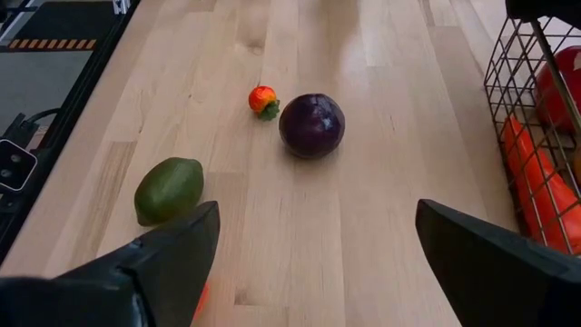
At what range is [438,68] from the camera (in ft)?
1.24

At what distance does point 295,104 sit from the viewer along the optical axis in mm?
299

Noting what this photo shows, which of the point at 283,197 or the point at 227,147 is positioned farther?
the point at 227,147

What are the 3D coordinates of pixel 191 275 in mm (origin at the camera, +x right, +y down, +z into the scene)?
(-27, 30, 81)

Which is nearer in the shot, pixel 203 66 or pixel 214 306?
pixel 214 306

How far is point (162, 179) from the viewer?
0.870 feet

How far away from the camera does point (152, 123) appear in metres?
0.36

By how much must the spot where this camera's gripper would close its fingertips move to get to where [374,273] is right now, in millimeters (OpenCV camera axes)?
(64, 77, 151)

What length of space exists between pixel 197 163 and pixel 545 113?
1.241 feet

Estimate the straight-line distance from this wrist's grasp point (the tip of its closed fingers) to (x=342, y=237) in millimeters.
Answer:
180

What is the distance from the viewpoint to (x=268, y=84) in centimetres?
38.2

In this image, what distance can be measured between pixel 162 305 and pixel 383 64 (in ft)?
1.29

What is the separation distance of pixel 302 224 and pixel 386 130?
14.5 cm

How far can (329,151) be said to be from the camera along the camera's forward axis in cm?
30.3

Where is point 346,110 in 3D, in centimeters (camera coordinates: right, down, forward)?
(6.7, -6.5, 35.3)

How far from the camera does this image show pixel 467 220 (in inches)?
3.45

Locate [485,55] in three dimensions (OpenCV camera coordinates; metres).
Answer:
(0.256, -0.143, 0.385)

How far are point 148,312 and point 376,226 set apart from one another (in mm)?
248

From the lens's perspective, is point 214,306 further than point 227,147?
No

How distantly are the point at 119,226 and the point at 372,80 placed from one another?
334 millimetres

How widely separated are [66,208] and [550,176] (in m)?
0.47

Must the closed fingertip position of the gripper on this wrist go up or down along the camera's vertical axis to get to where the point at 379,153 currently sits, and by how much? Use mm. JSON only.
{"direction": "up", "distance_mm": 30}

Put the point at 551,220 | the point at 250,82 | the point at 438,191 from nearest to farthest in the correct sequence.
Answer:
the point at 551,220 → the point at 438,191 → the point at 250,82

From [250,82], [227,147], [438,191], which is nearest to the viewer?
[438,191]

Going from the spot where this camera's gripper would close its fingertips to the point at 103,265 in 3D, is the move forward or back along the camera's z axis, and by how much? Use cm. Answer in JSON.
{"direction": "back", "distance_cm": 4.9}

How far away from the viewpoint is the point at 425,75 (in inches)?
14.71

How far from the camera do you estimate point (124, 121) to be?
14.47 inches
